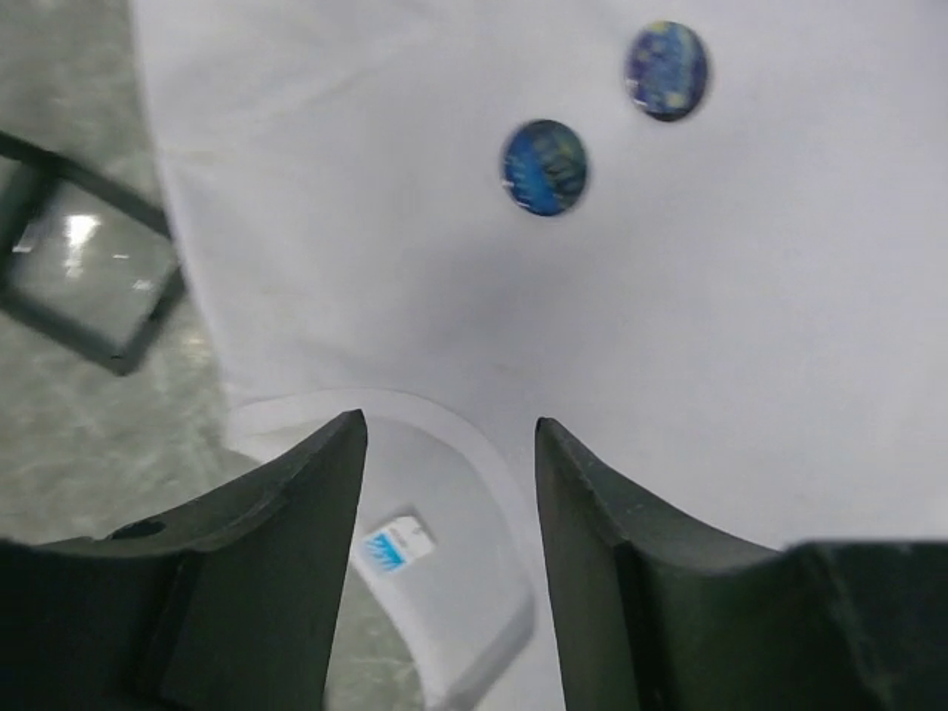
The lateral correction needed for the garment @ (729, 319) is to the right.
In camera coordinates, the garment has a depth of 29.3 centimetres.
